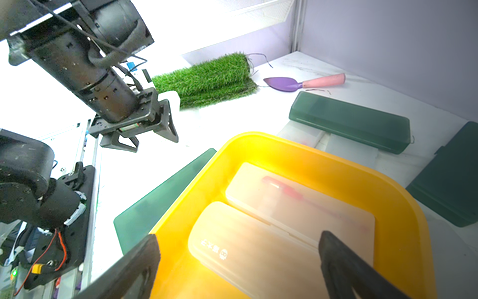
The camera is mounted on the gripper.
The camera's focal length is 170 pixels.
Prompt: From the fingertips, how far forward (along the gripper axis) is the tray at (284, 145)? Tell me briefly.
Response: 17.0 cm from the fingertips.

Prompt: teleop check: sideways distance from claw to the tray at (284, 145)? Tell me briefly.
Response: 7.3 cm right to line up with the tray at (284, 145).

